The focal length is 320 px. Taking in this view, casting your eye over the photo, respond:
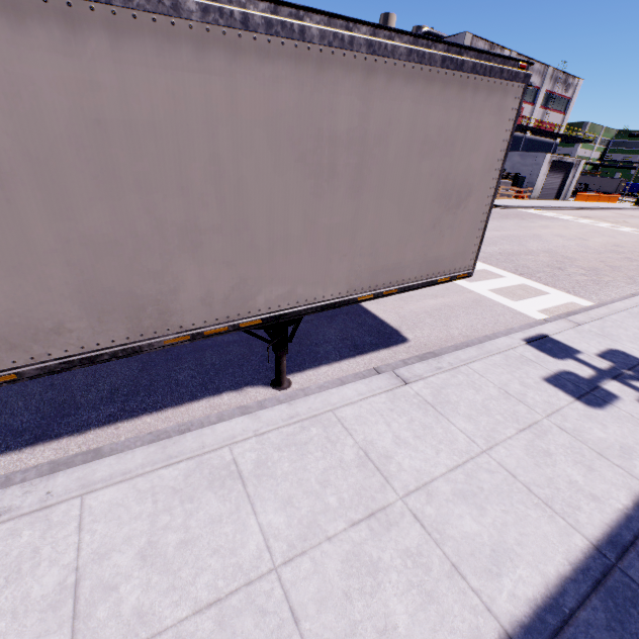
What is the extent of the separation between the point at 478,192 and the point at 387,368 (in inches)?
115

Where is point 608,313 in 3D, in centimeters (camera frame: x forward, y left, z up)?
(763, -682, 13)

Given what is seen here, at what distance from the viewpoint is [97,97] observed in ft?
7.43

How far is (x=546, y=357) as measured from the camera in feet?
18.4

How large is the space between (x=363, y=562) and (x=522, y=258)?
13766mm

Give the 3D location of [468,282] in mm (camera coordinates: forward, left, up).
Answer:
(9636, -4444, 1100)

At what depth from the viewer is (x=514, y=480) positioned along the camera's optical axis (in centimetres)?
331

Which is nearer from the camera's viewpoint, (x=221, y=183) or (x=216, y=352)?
(x=221, y=183)

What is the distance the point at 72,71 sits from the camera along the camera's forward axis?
2.15 m

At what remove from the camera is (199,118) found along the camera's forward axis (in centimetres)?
261

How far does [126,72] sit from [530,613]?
15.8 feet

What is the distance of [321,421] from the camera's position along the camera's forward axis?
379cm

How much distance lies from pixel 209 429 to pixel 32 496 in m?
1.47

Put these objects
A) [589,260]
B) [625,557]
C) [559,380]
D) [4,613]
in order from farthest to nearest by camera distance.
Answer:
[589,260] > [559,380] > [625,557] > [4,613]

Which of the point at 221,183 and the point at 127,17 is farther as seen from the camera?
the point at 221,183

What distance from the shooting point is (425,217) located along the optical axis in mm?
4313

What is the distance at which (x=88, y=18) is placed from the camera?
208cm

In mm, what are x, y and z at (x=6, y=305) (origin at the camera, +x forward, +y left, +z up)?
(2534, 2445, 107)

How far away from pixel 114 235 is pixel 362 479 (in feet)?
10.3

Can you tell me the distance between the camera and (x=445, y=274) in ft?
16.6

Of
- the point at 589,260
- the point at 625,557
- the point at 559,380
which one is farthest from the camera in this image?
the point at 589,260

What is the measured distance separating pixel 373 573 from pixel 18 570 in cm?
253

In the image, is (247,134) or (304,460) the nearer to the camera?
(247,134)
